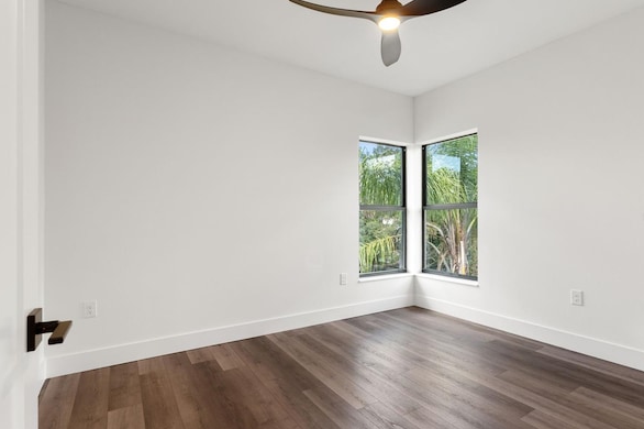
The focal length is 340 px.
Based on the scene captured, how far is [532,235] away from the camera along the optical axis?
123 inches

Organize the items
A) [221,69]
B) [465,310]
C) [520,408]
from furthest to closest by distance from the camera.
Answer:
[465,310] → [221,69] → [520,408]

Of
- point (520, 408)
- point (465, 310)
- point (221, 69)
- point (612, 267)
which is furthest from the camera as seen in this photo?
point (465, 310)

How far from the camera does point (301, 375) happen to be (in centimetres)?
244

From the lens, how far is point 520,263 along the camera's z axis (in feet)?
10.6

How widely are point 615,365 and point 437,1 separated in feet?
9.48

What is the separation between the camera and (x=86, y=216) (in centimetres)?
258

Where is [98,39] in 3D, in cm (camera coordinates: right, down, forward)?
(-169, -132, 264)

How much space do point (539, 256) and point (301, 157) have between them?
2.44 m

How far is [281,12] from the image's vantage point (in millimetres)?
2618

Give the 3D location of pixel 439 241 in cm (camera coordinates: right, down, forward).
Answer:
(145, 33, 420)

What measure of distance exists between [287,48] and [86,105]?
5.57 feet

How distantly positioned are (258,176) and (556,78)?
9.17 ft

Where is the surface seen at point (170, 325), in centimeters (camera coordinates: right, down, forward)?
(-125, 92, 287)

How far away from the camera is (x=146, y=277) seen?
279 cm

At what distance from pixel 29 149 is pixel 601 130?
137 inches

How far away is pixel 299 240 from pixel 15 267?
2898 millimetres

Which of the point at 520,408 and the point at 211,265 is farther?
the point at 211,265

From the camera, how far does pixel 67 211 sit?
2.53 metres

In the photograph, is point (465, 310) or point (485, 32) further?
point (465, 310)

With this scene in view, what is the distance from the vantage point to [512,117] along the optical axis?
3295 millimetres

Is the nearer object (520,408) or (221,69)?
(520,408)

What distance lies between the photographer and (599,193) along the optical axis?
268cm
